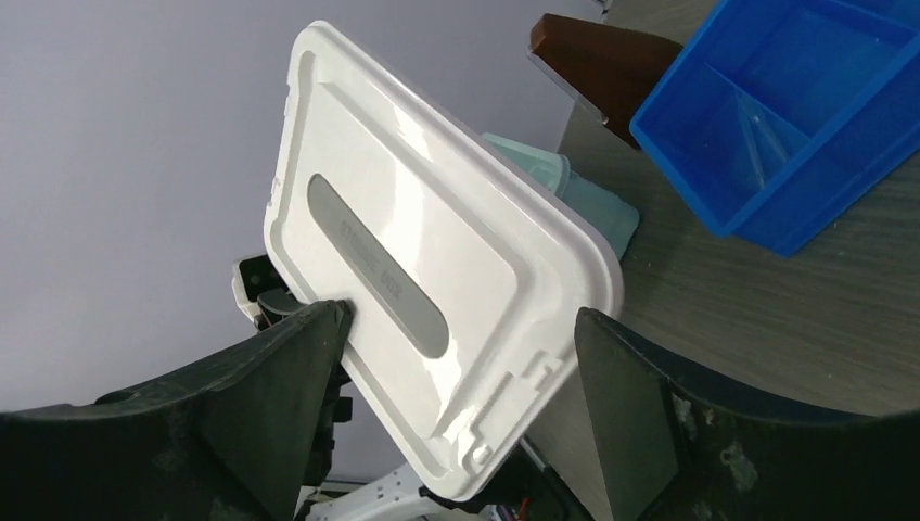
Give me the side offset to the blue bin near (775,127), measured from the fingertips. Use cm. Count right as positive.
+29.4

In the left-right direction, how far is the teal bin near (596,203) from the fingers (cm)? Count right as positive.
+15.4

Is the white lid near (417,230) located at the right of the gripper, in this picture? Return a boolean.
false

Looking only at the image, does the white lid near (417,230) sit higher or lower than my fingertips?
higher

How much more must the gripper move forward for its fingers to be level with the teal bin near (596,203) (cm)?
30.9

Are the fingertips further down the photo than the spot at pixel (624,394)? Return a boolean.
false

